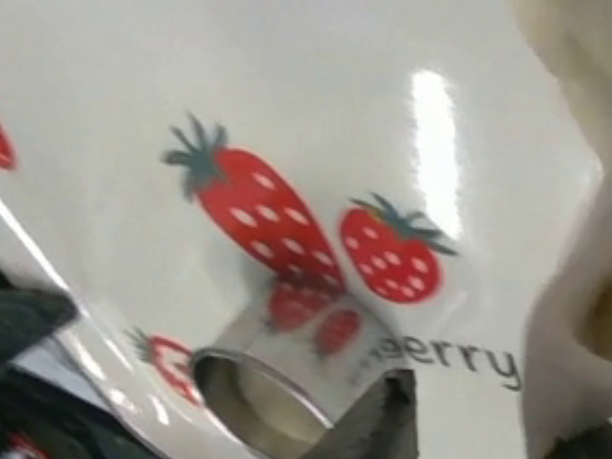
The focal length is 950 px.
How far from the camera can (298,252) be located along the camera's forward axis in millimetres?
285

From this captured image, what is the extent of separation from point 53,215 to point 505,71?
8.94 inches

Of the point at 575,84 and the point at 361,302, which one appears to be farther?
the point at 361,302

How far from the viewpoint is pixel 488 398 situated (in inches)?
10.76

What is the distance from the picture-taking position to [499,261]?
0.23 meters

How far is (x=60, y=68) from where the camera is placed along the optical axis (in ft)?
0.96

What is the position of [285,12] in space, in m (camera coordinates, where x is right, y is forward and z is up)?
(-0.004, 0.217, 0.048)

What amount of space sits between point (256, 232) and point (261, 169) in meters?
0.03

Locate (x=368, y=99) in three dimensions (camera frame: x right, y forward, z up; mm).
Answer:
(15, 218, 30)

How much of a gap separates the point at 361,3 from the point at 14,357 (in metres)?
0.26

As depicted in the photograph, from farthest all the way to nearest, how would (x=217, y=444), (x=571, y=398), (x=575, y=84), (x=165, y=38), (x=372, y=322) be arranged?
(x=217, y=444) → (x=372, y=322) → (x=165, y=38) → (x=575, y=84) → (x=571, y=398)

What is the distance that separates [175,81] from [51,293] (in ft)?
0.58

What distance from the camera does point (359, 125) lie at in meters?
0.23

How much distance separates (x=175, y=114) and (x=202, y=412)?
188 mm

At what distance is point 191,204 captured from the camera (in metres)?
0.30

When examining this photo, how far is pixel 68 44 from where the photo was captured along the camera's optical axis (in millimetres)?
280

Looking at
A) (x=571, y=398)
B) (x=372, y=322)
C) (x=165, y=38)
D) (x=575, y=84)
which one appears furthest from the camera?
(x=372, y=322)

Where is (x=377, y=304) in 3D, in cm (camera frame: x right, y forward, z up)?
(2.1, 27.7, -2.2)

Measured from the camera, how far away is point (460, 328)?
0.846 ft

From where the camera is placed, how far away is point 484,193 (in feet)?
0.70

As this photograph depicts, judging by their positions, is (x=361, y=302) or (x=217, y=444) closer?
(x=361, y=302)

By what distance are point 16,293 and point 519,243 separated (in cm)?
24.6

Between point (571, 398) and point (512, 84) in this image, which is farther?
point (512, 84)
